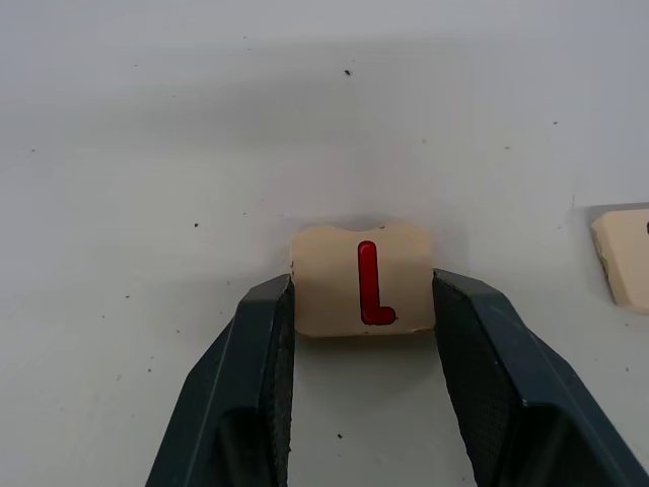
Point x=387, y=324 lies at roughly 9.2 cm from the camera.
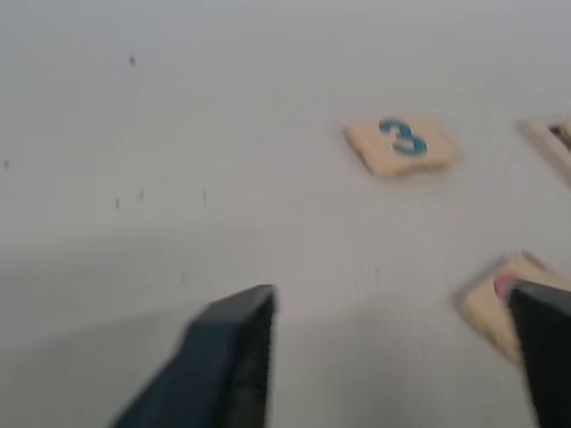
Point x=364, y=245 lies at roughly 16.3 cm from the camera.
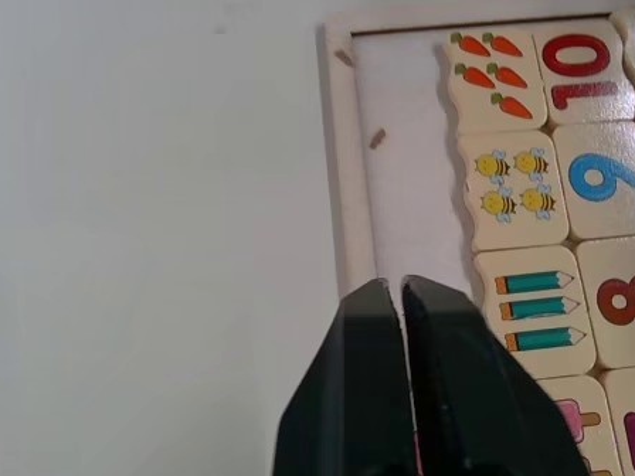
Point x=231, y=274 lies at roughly 16.1 cm from the camera.
